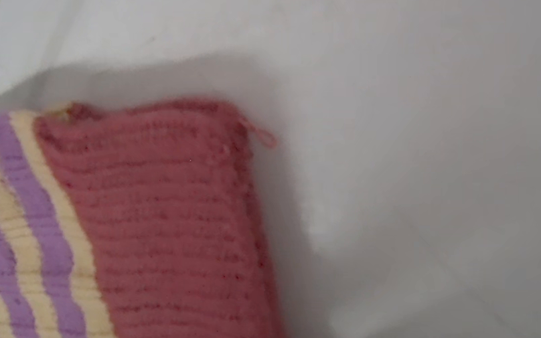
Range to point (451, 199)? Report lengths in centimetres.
7.5
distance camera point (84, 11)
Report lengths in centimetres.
9.1
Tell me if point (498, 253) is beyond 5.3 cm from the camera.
Yes
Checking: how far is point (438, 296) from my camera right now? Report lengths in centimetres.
8.1
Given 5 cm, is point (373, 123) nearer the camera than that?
No
